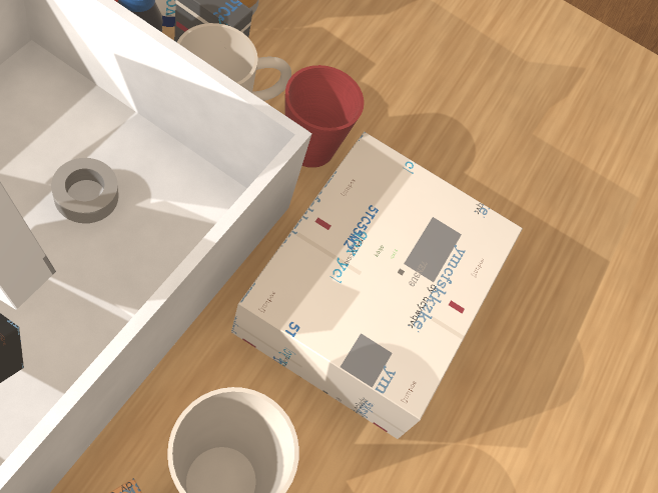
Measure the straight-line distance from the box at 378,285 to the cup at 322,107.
7.9in
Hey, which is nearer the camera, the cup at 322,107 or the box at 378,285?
Looks like the box.
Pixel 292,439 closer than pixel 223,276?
Yep.
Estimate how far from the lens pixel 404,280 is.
25.2in, roughly.
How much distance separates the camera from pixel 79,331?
24.8in.
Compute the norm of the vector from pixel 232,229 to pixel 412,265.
I'd say 6.1in.
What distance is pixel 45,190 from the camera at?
The depth is 26.7in.
